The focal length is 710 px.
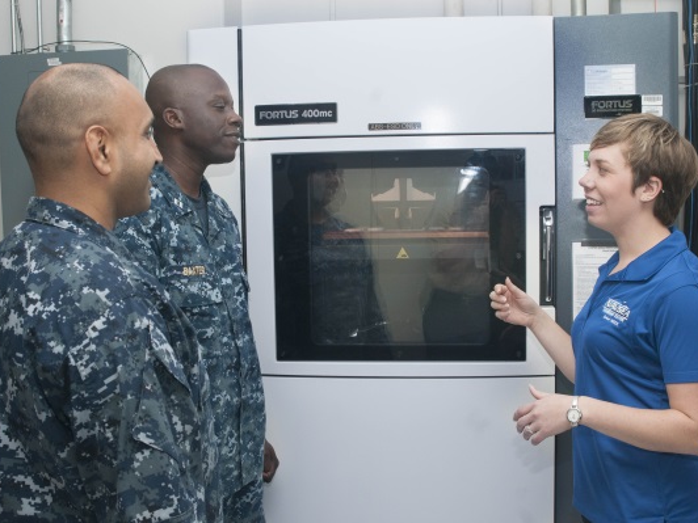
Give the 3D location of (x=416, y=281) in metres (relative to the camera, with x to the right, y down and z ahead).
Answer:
(0.20, 0.06, 2.10)

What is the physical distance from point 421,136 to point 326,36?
1.29 ft

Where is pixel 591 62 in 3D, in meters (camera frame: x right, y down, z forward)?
(0.68, -0.56, 1.99)

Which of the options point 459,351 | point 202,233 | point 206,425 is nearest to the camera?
point 206,425

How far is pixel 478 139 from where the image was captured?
2.00m

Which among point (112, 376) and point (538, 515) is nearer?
point (112, 376)

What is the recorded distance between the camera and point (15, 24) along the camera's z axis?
106 inches

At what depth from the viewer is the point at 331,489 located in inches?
82.3

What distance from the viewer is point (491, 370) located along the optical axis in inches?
80.0

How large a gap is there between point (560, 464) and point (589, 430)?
22.8 inches

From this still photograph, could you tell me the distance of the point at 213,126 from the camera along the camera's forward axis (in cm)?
176

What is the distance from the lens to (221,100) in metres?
1.81

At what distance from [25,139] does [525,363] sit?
4.83 ft

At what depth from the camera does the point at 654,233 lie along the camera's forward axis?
1.46 metres

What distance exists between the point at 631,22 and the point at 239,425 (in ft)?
5.01

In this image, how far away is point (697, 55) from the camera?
232 cm

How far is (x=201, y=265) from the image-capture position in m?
1.68

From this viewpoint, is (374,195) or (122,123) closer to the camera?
(122,123)

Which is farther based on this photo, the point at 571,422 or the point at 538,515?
the point at 538,515

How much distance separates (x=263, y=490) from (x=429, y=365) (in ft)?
1.93

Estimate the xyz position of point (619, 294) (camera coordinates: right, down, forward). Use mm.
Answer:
(548, 66, 1441)

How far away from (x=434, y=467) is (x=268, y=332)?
0.62 m

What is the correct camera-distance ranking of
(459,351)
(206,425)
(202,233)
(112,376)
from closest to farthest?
(112,376)
(206,425)
(202,233)
(459,351)
